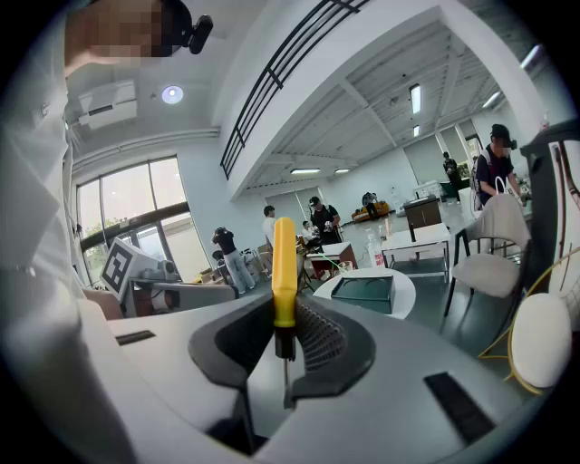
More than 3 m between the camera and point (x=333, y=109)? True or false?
false

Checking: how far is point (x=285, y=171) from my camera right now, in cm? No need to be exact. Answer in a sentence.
The estimated depth of point (x=285, y=171) from the camera is 416 cm.

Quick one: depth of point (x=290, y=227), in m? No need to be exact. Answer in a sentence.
The range from the camera to point (x=290, y=227) is 0.12 m.

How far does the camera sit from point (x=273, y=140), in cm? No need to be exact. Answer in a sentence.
Point (x=273, y=140) is at a depth of 193 cm.

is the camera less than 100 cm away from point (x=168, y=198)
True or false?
false

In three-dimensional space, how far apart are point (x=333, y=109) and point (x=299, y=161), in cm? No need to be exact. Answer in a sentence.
Measured in 3D, the distance from point (x=333, y=109) to point (x=299, y=161) is 176 cm.

